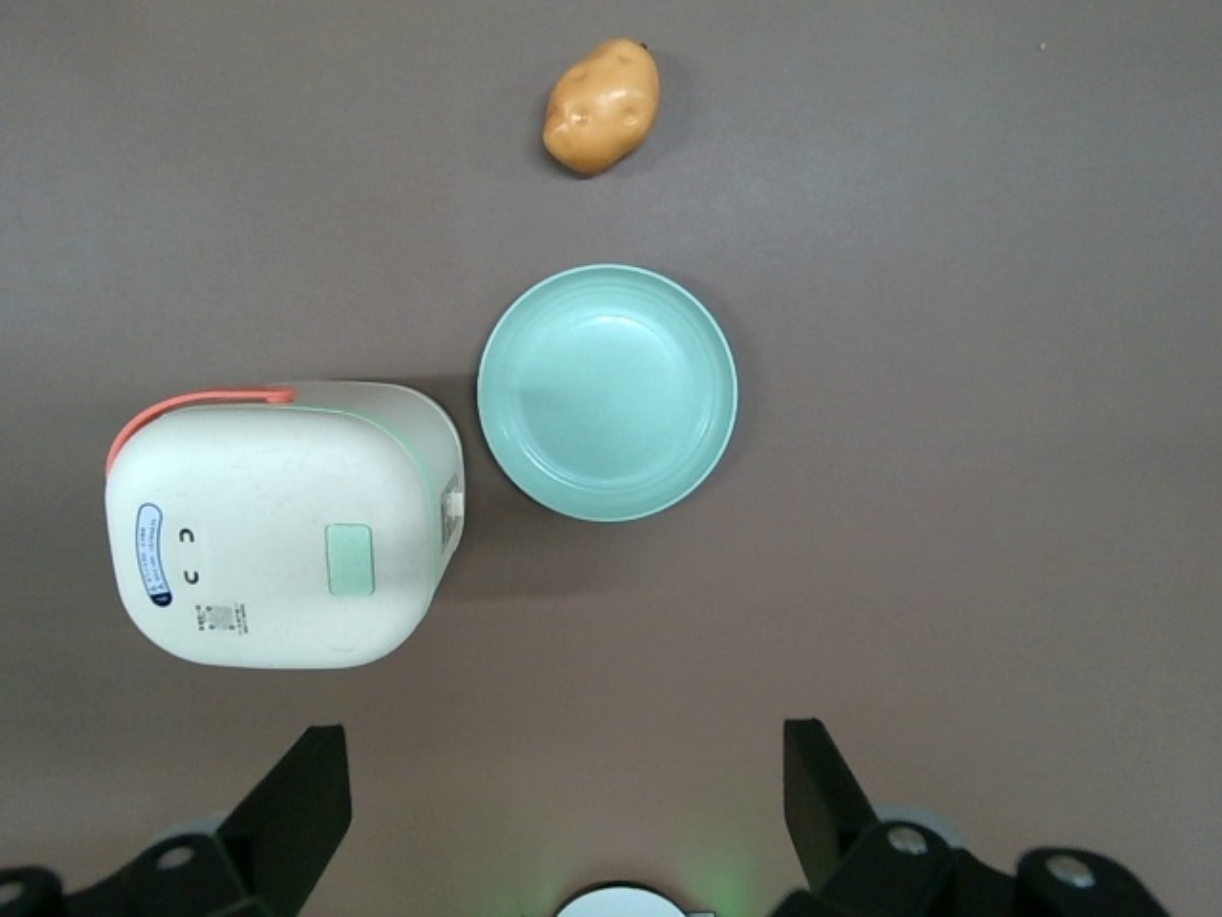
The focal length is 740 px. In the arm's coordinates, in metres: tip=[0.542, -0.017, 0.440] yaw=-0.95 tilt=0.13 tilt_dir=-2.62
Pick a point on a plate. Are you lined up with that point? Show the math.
Plate: pixel (608, 383)
Spot straight below the gripper: (615, 386)
Gap right in the image ≈ -0.005 m
Gap up in the image ≈ 0.003 m
Image right, in the arm's axes = (cos(yaw), sin(yaw)) = (cos(-0.95), sin(-0.95)) = (0.582, -0.813)
Image up, in the arm's axes = (-sin(yaw), cos(yaw)) = (0.813, 0.582)
Move = gap right · image right + gap up · image up = -0.005 · (0.582, -0.813) + 0.003 · (0.813, 0.582) = (0.000, 0.006) m
New position = tip + move = (0.542, -0.017) + (0.000, 0.006) = (0.542, -0.011) m
Distance to move = √(0.000² + 0.006²) = 0.006 m
Lined up (within 0.02 m)? 0.006 < 0.02, so yes
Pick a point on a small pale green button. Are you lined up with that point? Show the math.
Small pale green button: pixel (350, 543)
Spot straight below the gripper: (615, 386)
Gap right in the image ≈ -0.151 m
Gap up in the image ≈ -0.059 m
Image right, in the arm's axes = (cos(yaw), sin(yaw)) = (cos(-0.95), sin(-0.95)) = (0.582, -0.813)
Image up, in the arm's axes = (-sin(yaw), cos(yaw)) = (0.813, 0.582)
Move = gap right · image right + gap up · image up = -0.151 · (0.582, -0.813) + (-0.059) · (0.813, 0.582) = (-0.136, 0.088) m
New position = tip + move = (0.542, -0.017) + (-0.136, 0.088) = (0.406, 0.071) m
Distance to move = √((-0.136)² + 0.088²) = 0.162 m
Lined up (within 0.02 m)? 0.162 ≥ 0.02, so no
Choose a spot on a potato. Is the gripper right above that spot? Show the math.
Potato: pixel (604, 104)
Spot straight below the gripper: (615, 386)
Gap right in the image ≈ -0.003 m
Gap up in the image ≈ 0.197 m
Image right, in the arm's axes = (cos(yaw), sin(yaw)) = (cos(-0.95), sin(-0.95)) = (0.582, -0.813)
Image up, in the arm's axes = (-sin(yaw), cos(yaw)) = (0.813, 0.582)
Move = gap right · image right + gap up · image up = -0.003 · (0.582, -0.813) + 0.197 · (0.813, 0.582) = (0.158, 0.117) m
New position = tip + move = (0.542, -0.017) + (0.158, 0.117) = (0.700, 0.100) m
Distance to move = √(0.158² + 0.117²) = 0.197 m
Lined up (within 0.02 m)? 0.197 ≥ 0.02, so no
